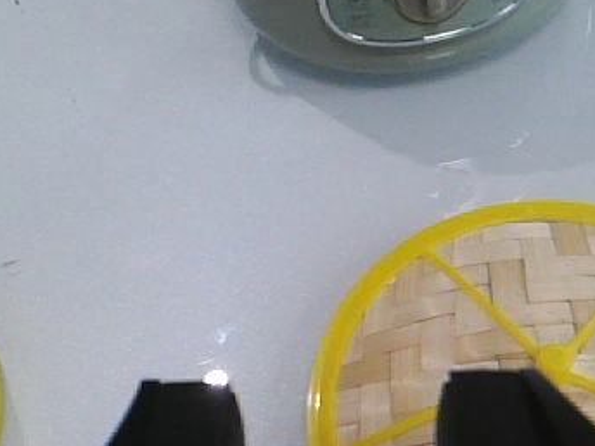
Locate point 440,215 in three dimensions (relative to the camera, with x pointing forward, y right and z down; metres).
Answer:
(0.471, 0.079, -0.004)

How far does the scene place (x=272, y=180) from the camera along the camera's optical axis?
1.675 ft

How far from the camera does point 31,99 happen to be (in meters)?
0.598

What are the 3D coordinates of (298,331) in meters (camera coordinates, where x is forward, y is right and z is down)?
(0.442, 0.001, 0.056)

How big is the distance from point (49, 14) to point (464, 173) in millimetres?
358

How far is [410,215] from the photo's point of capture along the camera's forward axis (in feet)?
1.558

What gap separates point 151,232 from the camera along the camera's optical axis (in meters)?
0.502

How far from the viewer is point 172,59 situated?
59.9cm

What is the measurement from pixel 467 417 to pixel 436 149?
0.410 m

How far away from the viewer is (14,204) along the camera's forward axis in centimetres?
53.6

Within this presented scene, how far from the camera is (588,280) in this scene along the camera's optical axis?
0.392m

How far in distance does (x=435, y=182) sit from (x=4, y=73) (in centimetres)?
33.1

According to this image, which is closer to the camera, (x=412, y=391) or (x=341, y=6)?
(x=412, y=391)

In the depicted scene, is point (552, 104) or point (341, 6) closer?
point (341, 6)

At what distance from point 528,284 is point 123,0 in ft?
1.323

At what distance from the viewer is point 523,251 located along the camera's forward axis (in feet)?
1.357

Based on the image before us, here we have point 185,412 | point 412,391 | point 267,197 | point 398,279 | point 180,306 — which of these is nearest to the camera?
point 185,412

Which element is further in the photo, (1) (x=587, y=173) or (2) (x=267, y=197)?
(2) (x=267, y=197)

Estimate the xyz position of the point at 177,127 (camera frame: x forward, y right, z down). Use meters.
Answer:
(0.555, -0.078, -0.062)

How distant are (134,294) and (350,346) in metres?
0.136

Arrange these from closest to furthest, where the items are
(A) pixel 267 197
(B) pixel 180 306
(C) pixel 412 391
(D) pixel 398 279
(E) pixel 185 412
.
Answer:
(E) pixel 185 412, (C) pixel 412 391, (D) pixel 398 279, (B) pixel 180 306, (A) pixel 267 197

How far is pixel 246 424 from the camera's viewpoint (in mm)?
415

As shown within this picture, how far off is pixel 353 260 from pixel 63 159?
0.212 m
